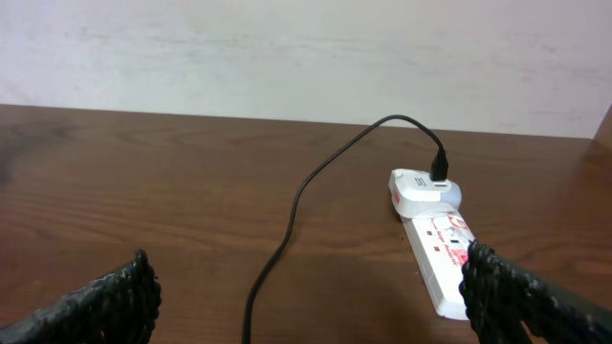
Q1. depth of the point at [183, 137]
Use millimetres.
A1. approximately 538 millimetres

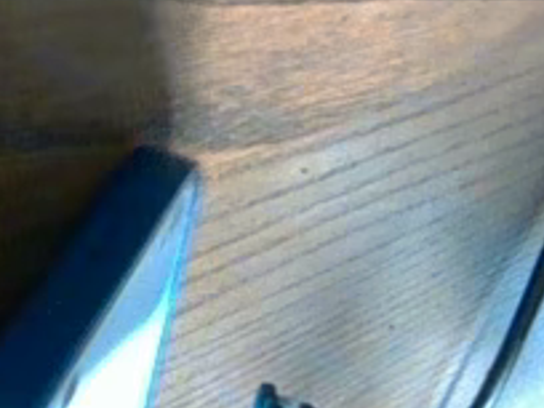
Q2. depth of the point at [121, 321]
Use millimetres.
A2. approximately 92 millimetres

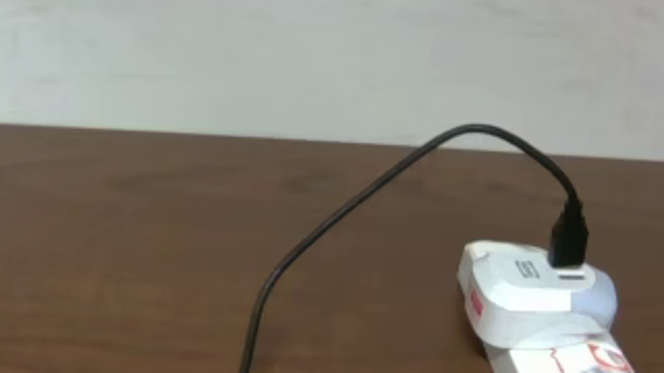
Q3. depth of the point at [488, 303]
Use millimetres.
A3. approximately 340 millimetres

